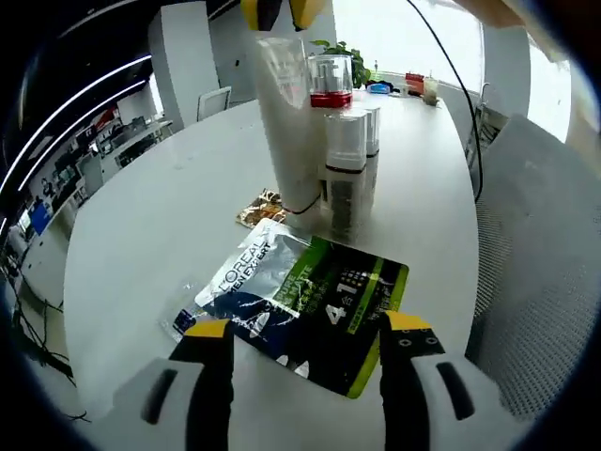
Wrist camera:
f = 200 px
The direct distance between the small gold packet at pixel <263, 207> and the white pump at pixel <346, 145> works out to 14.3 centimeters.
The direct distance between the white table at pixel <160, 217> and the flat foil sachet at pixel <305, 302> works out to 27.7 centimeters.
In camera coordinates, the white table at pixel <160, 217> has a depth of 26.5 centimeters.
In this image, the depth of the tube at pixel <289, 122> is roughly 12.7 centimeters.
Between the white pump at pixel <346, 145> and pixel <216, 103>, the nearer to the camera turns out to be the white pump at pixel <346, 145>.
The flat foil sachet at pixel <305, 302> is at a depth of 14.8 centimeters.
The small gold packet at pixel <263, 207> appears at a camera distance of 24.2 centimeters.
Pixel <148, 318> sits 14.2 centimeters from the camera.
